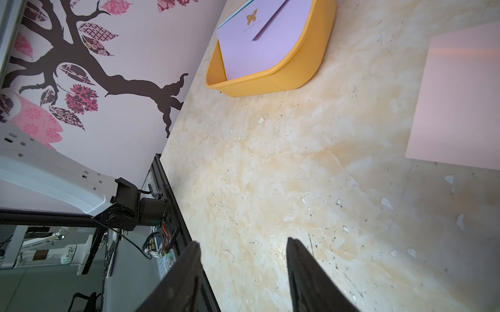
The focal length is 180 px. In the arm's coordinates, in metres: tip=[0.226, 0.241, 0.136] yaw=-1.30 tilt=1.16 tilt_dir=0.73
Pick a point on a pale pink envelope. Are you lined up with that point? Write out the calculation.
Pale pink envelope: pixel (445, 143)
Going straight down, the gripper lands at: (336, 251)
Offset right in the image ≈ 0.102 m
Offset up in the image ≈ 0.070 m
Image right, in the arm's axes = (cos(yaw), sin(yaw)) = (cos(-1.30), sin(-1.30)) = (0.267, -0.964)
Image up, in the arm's axes = (-sin(yaw), cos(yaw)) = (0.964, 0.267)
Move = offset right × image right + offset up × image up = 0.102 × (0.267, -0.964) + 0.070 × (0.964, 0.267) = (0.095, -0.080) m
New position = tip + move = (0.226, 0.241) + (0.095, -0.080) = (0.321, 0.161) m
Length of the move = √(0.095² + (-0.080)²) = 0.124 m
Lined up (within 0.02 m)? 0.124 ≥ 0.02, so no
